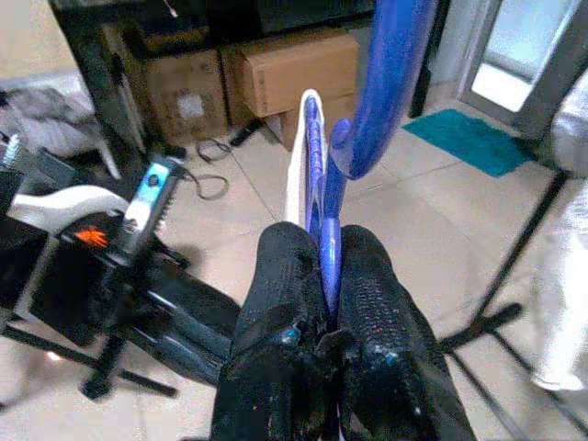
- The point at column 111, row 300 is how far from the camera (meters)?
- 0.152 meters
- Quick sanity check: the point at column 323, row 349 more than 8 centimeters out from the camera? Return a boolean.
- False
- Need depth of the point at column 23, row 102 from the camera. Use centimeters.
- 112.4 centimeters
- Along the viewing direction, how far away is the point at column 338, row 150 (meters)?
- 0.063 meters
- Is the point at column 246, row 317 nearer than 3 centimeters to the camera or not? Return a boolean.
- False
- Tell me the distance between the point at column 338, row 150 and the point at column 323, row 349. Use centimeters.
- 3.3 centimeters
